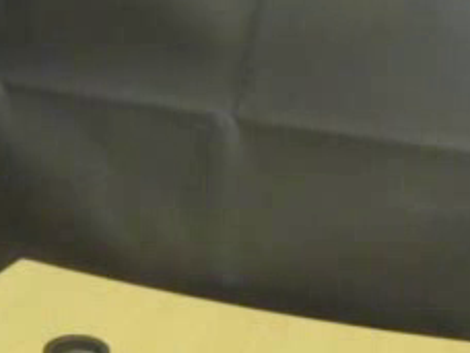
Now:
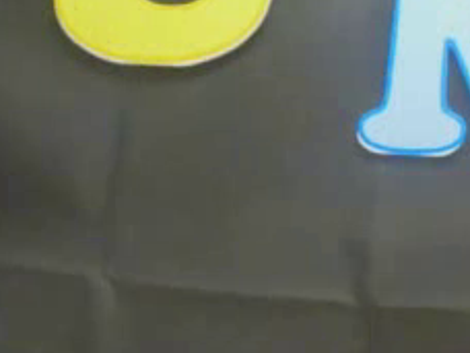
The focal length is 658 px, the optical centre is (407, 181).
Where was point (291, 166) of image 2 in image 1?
[449, 11]
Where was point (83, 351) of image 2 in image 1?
[202, 200]
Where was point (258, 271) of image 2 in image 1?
[408, 121]
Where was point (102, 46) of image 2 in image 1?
out of view
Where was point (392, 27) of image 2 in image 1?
out of view
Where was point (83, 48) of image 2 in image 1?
out of view
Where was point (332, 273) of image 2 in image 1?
out of view
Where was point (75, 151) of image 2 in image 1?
out of view
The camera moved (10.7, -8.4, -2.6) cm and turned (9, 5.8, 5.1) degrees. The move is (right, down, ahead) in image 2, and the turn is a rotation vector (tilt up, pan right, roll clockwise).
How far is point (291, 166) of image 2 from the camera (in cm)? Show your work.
Same point in image 1: (449, 11)
Lens distortion: too large to triangulate
Depth by eye: about 81.3 cm
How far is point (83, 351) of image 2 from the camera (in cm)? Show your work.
Same point in image 1: (202, 200)
Lens distortion: too large to triangulate
Depth by eye: about 79.3 cm
